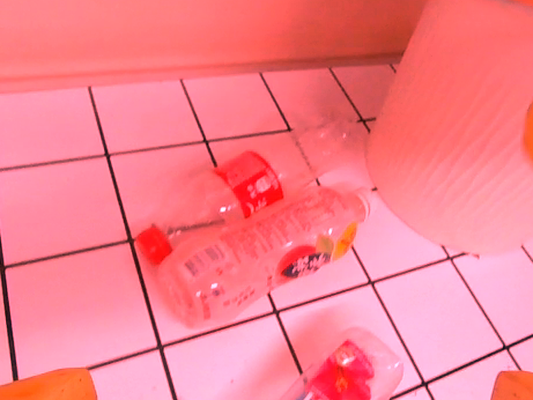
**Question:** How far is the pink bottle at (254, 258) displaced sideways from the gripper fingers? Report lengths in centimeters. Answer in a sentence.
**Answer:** That's 2.7 centimeters left.

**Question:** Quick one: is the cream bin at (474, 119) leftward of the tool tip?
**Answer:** No.

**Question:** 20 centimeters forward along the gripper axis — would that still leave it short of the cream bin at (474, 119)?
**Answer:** Yes.

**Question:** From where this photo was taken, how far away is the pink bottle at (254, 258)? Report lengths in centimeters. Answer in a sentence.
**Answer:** Its depth is about 35.1 centimeters.

